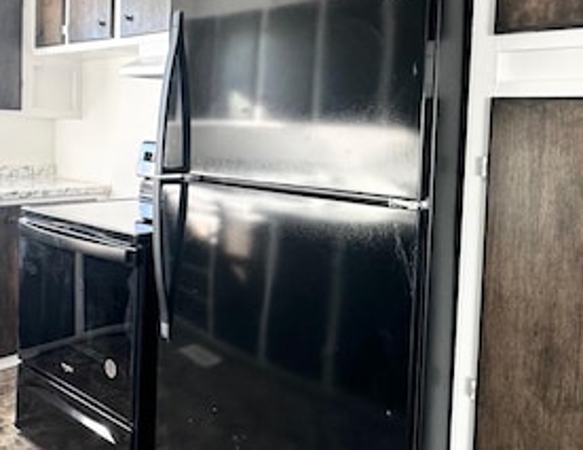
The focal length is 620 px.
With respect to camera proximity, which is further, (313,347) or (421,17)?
(313,347)

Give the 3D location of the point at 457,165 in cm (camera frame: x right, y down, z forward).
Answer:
(40, -14, 146)

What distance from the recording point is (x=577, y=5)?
125 cm

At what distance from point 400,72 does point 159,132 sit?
80 centimetres

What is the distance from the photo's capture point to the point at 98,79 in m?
3.78

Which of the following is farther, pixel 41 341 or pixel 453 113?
pixel 41 341

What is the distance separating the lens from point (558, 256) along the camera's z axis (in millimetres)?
1314

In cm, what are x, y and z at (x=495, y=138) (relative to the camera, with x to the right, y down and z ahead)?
(47, -20, 139)

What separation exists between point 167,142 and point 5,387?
2117mm

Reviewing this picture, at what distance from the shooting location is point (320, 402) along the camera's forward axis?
1.56m

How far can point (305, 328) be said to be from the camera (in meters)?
1.57

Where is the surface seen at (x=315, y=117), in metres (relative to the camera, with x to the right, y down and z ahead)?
(0.06, -0.27, 1.51)

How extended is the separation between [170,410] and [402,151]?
1.14 m

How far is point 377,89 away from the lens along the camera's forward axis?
138cm

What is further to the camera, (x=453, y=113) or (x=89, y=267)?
(x=89, y=267)

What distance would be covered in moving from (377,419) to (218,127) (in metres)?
0.87

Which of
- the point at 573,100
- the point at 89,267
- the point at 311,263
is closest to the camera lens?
the point at 573,100

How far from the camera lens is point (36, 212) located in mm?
2561

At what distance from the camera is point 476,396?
148 cm

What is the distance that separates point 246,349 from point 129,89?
234cm

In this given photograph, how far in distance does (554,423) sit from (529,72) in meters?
0.77

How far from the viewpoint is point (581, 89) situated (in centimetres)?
126

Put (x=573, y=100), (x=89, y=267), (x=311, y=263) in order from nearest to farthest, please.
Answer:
(x=573, y=100)
(x=311, y=263)
(x=89, y=267)
